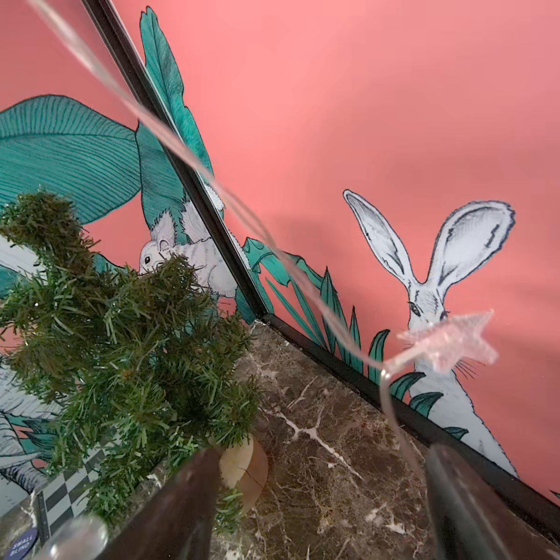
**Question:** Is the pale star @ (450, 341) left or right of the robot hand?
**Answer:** right

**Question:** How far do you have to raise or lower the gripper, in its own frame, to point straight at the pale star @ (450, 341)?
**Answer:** down: 8.8 cm

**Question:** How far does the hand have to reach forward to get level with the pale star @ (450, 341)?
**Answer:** 18.3 cm

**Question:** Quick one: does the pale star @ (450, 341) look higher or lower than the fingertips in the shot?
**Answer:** higher

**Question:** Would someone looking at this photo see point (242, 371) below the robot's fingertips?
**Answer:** no

